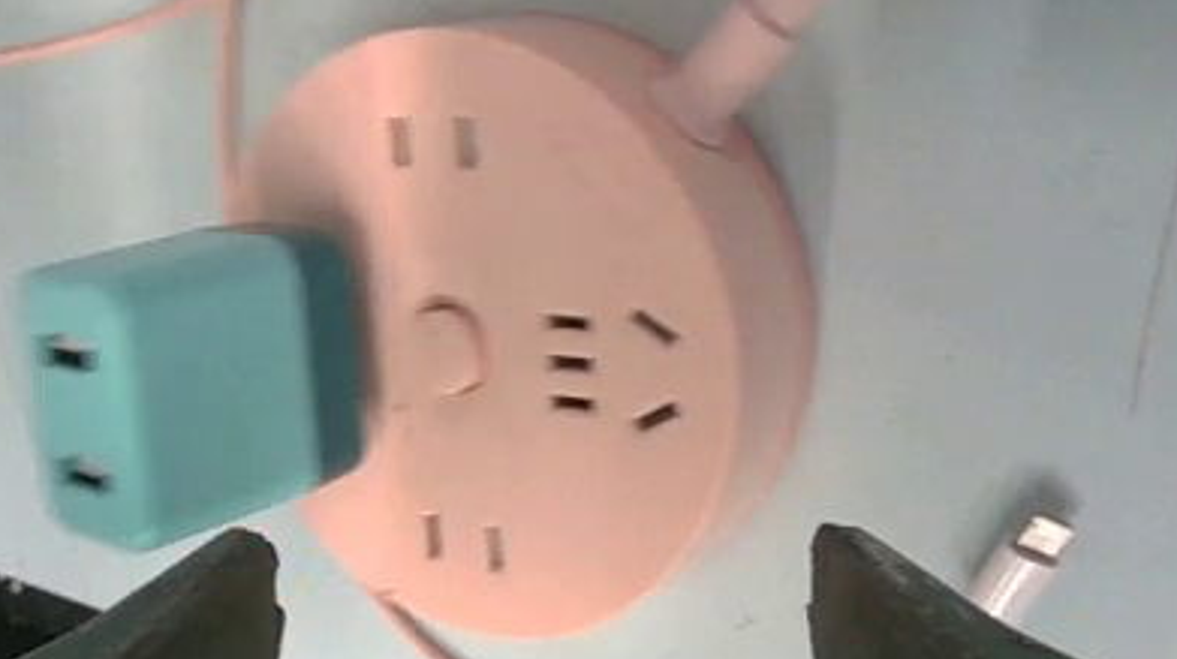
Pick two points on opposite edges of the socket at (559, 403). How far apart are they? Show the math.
Physical size: about 9.2 cm
Edge pixels: (473, 26), (609, 618)
Size in pixels = sqrt((609 - 473)^2 + (618 - 26)^2) = 607 px
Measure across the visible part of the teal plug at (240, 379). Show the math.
Physical size: about 5.0 cm
Edge pixels: (37, 413), (361, 359)
Size in pixels = sqrt((361 - 37)^2 + (413 - 359)^2) = 328 px
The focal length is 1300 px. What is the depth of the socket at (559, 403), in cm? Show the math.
Depth = focal length * physical size / size in pixels = 1300 * 9.2 / 607 = 19.7 cm
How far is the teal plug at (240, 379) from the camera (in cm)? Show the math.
Depth = focal length * physical size / size in pixels = 1300 * 5.0 / 328 = 19.8 cm
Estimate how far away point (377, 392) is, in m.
0.217
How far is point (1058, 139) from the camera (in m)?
0.177
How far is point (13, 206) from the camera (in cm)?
30.1
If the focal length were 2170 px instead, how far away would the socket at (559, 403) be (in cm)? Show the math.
Depth = focal length * physical size / size in pixels = 2170 * 9.2 / 607 = 32.9 cm
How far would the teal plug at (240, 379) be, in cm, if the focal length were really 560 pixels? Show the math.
Depth = focal length * physical size / size in pixels = 560 * 5.0 / 328 = 8.5 cm
